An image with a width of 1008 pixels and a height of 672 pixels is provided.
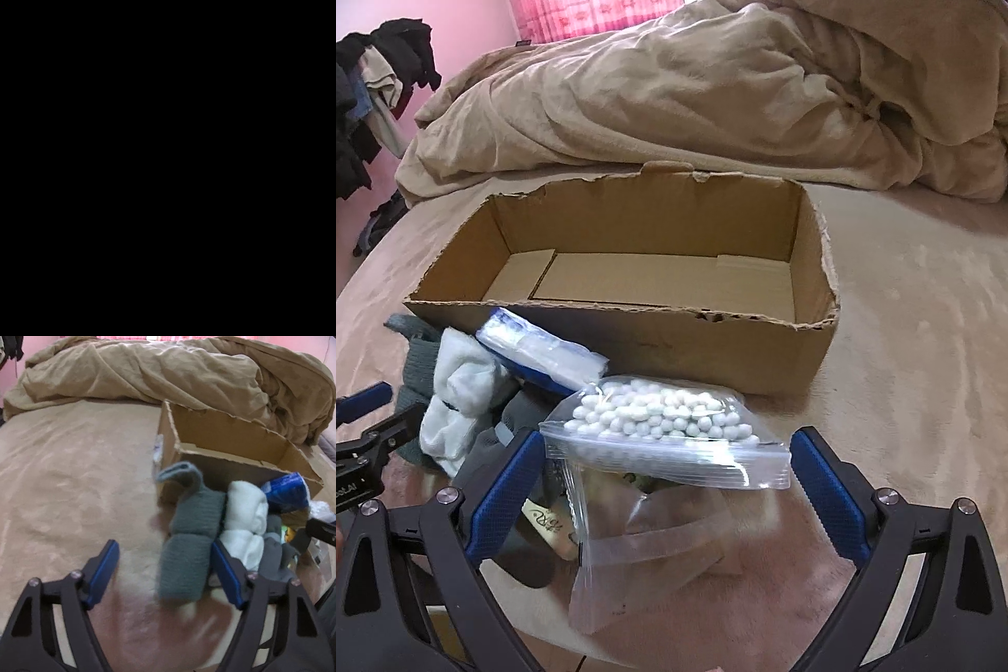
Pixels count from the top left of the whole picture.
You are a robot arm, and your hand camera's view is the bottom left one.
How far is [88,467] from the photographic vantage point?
0.181m

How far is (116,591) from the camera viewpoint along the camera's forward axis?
0.372 ft

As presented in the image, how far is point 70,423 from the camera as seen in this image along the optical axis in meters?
0.244

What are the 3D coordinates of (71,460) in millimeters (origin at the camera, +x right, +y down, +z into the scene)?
(-132, -60, 184)

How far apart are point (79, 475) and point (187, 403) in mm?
296

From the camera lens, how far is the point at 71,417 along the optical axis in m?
0.259

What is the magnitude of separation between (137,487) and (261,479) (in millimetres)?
131

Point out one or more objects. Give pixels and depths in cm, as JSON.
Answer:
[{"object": "blue-and-white packet", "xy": [286, 493], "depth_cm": 11.7}, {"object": "tan bed cover", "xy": [48, 481], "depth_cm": 15.6}]

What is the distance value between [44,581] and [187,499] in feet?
0.486

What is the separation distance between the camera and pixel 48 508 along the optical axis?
5.42 inches

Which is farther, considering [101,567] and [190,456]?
[190,456]

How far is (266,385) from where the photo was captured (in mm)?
309

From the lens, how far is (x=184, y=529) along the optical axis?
0.108 metres

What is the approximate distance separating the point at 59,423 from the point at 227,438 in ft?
1.079

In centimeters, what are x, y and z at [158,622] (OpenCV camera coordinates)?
(-0.7, 9.9, 10.6)

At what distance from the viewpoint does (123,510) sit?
0.154 metres

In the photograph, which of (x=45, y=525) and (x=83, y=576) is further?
(x=45, y=525)

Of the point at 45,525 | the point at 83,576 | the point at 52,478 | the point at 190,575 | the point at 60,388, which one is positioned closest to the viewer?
the point at 83,576
